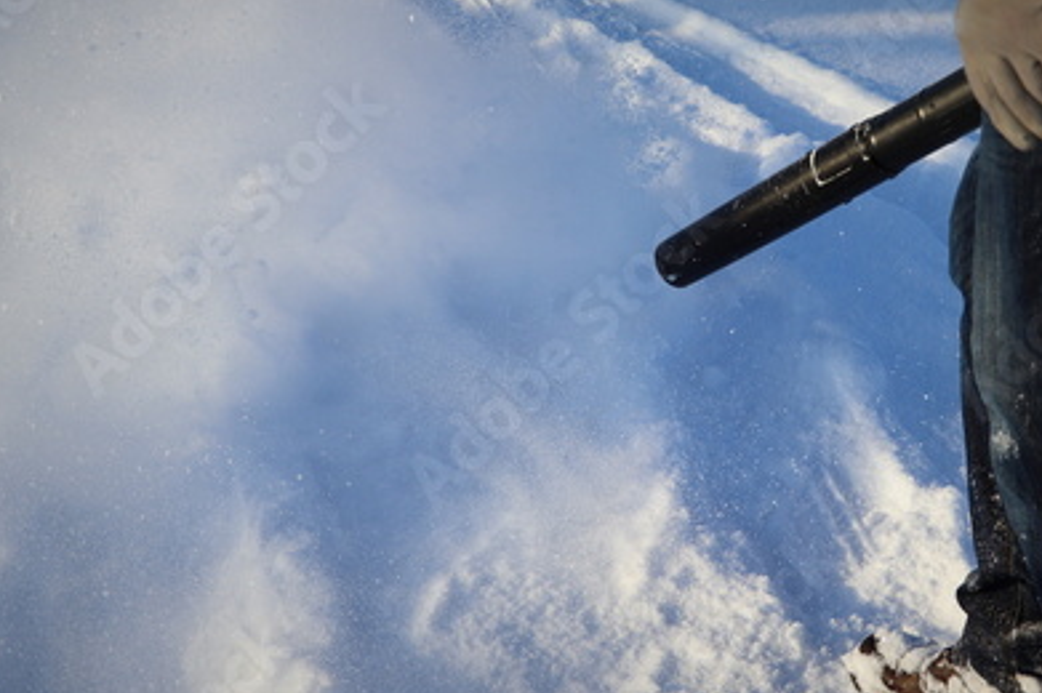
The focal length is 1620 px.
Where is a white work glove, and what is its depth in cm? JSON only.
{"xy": [1030, 57], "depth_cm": 168.5}
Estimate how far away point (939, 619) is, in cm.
232.2
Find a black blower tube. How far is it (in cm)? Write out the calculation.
Pixel: (822, 179)
Edges: (659, 273), (971, 94)
Apparent size = √((971 − 659)² + (273 − 94)²) = 360 px
True size ≈ 46.3 cm
Depth = focal length × true size ÷ apparent size = 1620 × 46.3 ÷ 360 = 208.3 cm
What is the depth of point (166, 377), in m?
2.966
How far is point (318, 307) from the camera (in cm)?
310.6
